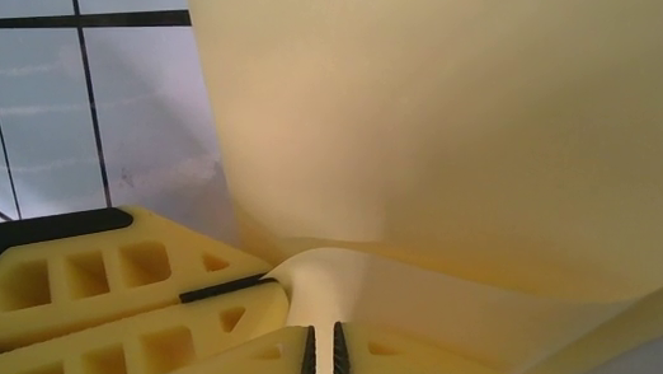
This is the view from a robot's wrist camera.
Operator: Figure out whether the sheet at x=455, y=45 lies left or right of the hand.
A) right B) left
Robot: A
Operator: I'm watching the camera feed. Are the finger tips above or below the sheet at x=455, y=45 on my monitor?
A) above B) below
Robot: B
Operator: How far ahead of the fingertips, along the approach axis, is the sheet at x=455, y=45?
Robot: 1.3 cm
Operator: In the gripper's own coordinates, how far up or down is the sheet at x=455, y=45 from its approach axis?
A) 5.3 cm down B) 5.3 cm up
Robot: B
